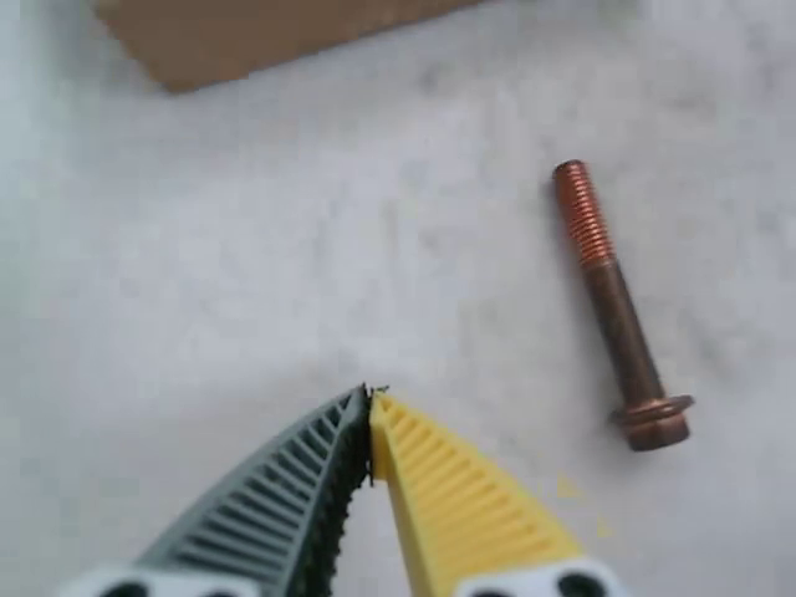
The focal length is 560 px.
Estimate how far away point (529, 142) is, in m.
0.16
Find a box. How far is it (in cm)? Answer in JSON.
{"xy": [250, 30], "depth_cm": 14.3}
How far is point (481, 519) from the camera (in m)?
0.09
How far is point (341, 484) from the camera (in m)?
0.10
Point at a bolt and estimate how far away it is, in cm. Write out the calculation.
Position in the image: (622, 305)
Edges: (552, 188), (669, 444)
Size in the image = √((669 − 552)² + (444 − 188)²) = 281 px
True size ≈ 7.3 cm
Depth = focal length × true size / size in the image = 560 × 7.3 / 281 = 14.5 cm
